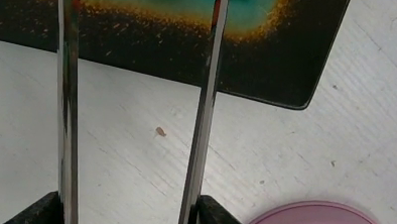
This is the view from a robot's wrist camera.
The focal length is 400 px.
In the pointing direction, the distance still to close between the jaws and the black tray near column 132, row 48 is 8.9 centimeters.
